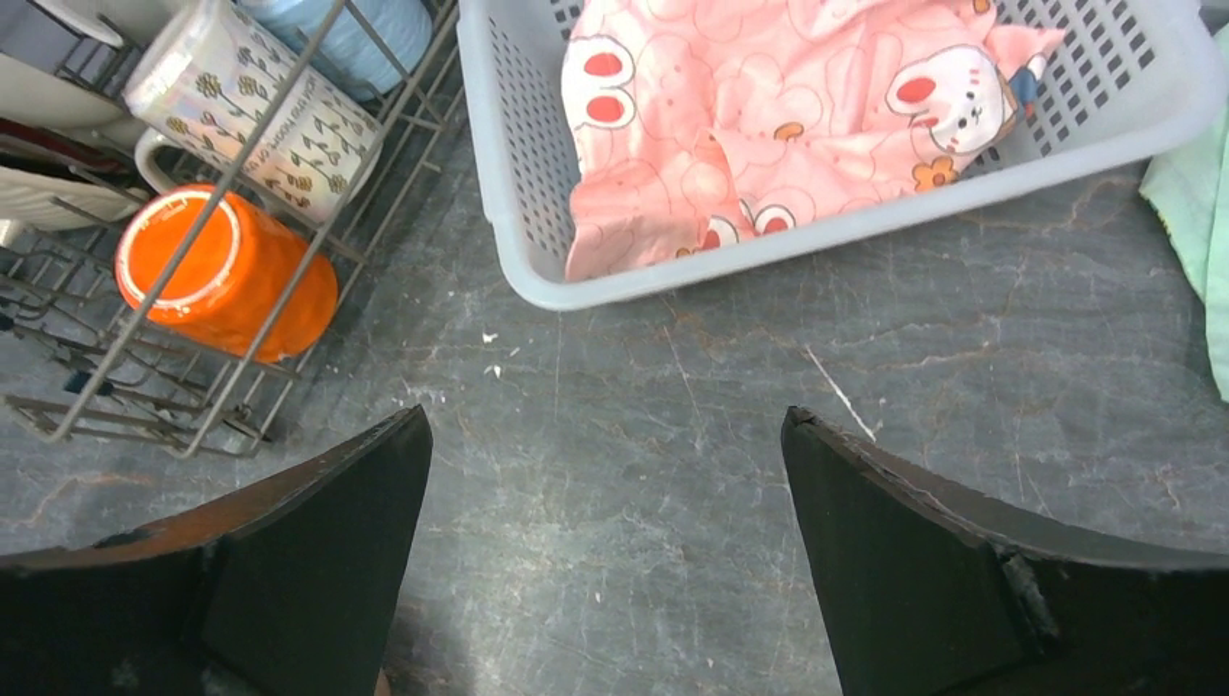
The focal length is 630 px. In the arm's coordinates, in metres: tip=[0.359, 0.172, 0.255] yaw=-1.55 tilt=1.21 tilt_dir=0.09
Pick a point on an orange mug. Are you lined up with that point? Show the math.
Orange mug: pixel (228, 283)
Going straight down, the gripper lands at: (688, 503)
Gap right in the picture ≈ -0.233 m
Gap up in the picture ≈ 0.109 m
Picture right, in the arm's axes = (cos(yaw), sin(yaw)) = (cos(-1.55), sin(-1.55)) = (0.021, -1.000)
Picture up, in the arm's axes = (-sin(yaw), cos(yaw)) = (1.000, 0.021)
Move = gap right × picture right + gap up × picture up = -0.233 × (0.021, -1.000) + 0.109 × (1.000, 0.021) = (0.104, 0.235) m
New position = tip + move = (0.359, 0.172) + (0.104, 0.235) = (0.463, 0.407) m
Distance to move = √(0.104² + 0.235²) = 0.257 m
Lined up (within 0.02 m)? 0.257 ≥ 0.02, so no
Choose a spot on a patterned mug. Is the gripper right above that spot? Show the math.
Patterned mug: pixel (210, 71)
Going straight down, the gripper lands at: (688, 503)
Gap right in the picture ≈ -0.236 m
Gap up in the picture ≈ 0.219 m
Picture right, in the arm's axes = (cos(yaw), sin(yaw)) = (cos(-1.55), sin(-1.55)) = (0.021, -1.000)
Picture up, in the arm's axes = (-sin(yaw), cos(yaw)) = (1.000, 0.021)
Move = gap right × picture right + gap up × picture up = -0.236 × (0.021, -1.000) + 0.219 × (1.000, 0.021) = (0.214, 0.241) m
New position = tip + move = (0.359, 0.172) + (0.214, 0.241) = (0.573, 0.413) m
Distance to move = √(0.214² + 0.241²) = 0.322 m
Lined up (within 0.02 m)? 0.322 ≥ 0.02, so no
